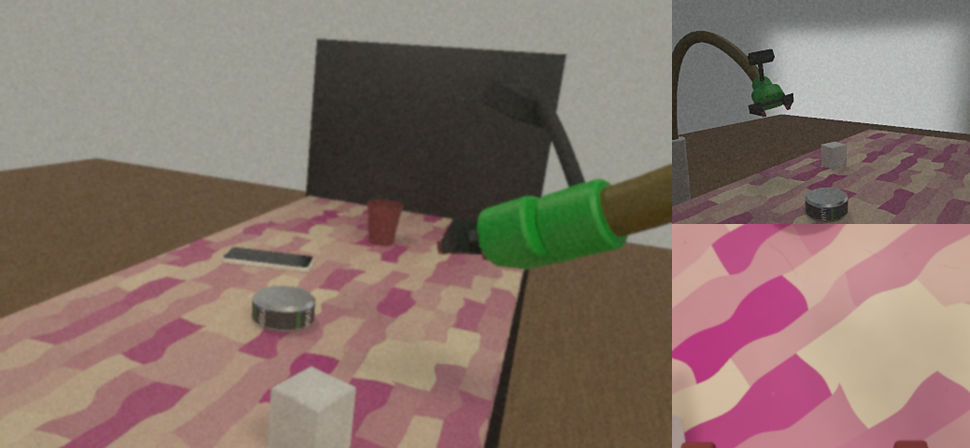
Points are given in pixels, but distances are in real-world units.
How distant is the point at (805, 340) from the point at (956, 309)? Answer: Approximately 12 centimetres.
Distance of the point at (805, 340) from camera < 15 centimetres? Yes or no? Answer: No.
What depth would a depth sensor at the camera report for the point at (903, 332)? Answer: Approximately 32 centimetres.
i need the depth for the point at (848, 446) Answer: Approximately 29 centimetres.
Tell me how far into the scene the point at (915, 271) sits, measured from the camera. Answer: Approximately 33 centimetres.
